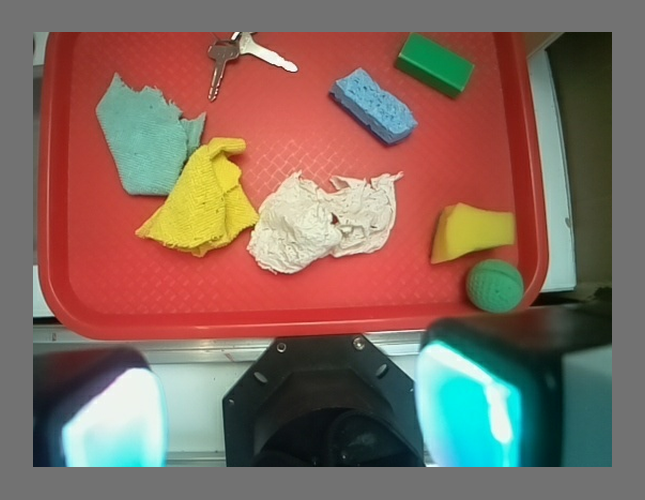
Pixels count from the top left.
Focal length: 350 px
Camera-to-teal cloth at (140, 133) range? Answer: 27.0 cm.
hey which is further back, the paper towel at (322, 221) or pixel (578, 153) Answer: Pixel (578, 153).
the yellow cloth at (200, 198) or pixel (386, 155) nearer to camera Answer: The yellow cloth at (200, 198).
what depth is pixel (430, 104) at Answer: 30.2 cm.
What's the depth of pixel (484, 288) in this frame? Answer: 27.9 cm.
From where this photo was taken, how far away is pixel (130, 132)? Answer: 27.0 cm.
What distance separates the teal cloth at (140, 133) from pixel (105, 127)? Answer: 3.2 cm.
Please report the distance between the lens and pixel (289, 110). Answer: 28.9 cm.
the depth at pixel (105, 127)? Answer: 27.0 cm.
